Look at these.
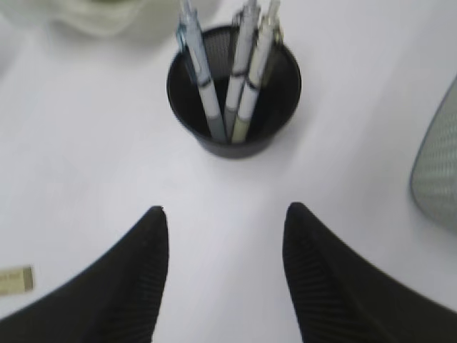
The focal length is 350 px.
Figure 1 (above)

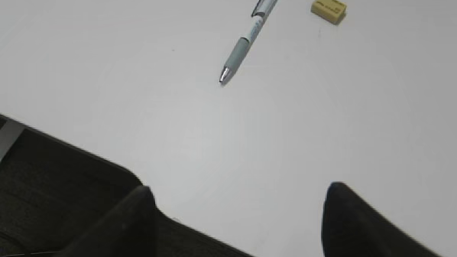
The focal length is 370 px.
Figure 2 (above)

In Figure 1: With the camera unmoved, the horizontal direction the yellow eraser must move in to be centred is right.
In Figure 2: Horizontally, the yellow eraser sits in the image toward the right.
